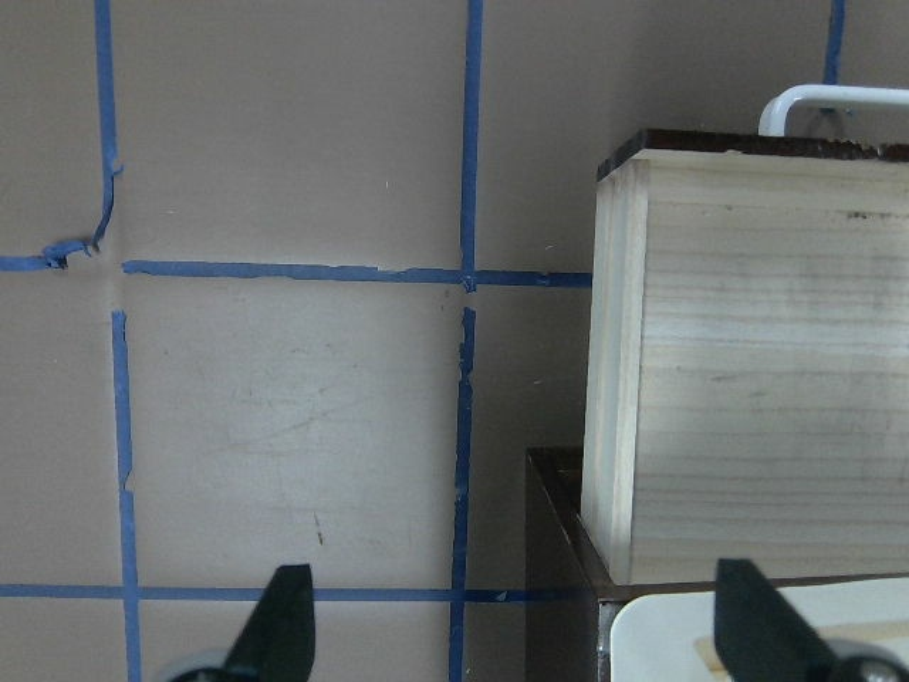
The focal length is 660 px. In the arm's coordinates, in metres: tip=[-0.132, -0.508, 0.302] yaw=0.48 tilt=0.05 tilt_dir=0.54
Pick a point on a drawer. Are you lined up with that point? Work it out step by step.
Drawer: pixel (753, 357)
Spot straight below the gripper: (457, 377)
Gap right in the picture ~ 0.156 m
Gap up in the picture ~ 0.025 m
Picture right, in the arm's axes = (cos(yaw), sin(yaw)) = (cos(0.48), sin(0.48)) = (0.887, 0.462)
Picture up, in the arm's axes = (-sin(yaw), cos(yaw)) = (-0.462, 0.887)
Move = gap right * picture right + gap up * picture up = 0.156 * (0.887, 0.462) + 0.025 * (-0.462, 0.887) = (0.127, 0.094) m
Goal = tip + move = (-0.132, -0.508) + (0.127, 0.094) = (-0.005, -0.414) m
Distance to move = sqrt(0.127**2 + 0.094**2) = 0.158 m
Lined up (within 0.02 m)? 0.158 >= 0.02, so no
